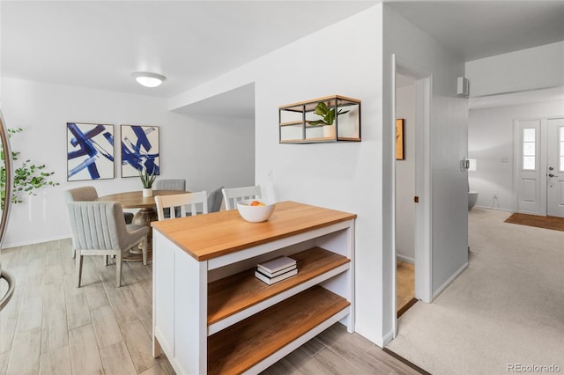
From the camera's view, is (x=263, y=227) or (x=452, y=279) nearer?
(x=263, y=227)

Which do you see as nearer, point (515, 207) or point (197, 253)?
point (197, 253)

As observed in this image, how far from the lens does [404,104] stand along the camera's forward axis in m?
3.66

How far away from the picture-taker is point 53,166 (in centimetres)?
443

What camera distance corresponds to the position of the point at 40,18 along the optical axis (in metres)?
2.30

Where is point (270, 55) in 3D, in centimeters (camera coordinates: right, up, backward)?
(-12, 136, -296)

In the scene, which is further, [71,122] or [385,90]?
[71,122]

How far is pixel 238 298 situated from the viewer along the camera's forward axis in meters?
1.62

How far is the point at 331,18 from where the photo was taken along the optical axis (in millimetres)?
2213

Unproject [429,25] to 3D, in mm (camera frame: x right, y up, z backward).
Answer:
(1204, 1319, -2344)

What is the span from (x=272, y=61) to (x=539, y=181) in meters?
6.49

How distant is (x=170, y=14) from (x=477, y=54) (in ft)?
9.90

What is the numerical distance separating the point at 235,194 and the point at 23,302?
83.8 inches

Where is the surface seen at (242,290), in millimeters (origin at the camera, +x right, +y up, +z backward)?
(-235, -616, -1724)

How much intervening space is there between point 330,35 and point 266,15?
535mm

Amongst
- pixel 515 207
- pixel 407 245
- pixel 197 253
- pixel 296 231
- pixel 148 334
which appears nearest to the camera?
pixel 197 253

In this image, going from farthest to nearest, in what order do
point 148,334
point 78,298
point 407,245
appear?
point 407,245 → point 78,298 → point 148,334

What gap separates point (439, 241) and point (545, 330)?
0.95m

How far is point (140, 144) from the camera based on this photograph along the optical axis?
514 cm

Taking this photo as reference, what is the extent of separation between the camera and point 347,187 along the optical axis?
7.33 feet

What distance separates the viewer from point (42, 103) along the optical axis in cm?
430

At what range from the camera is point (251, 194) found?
111 inches

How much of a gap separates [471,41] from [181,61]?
9.80 ft
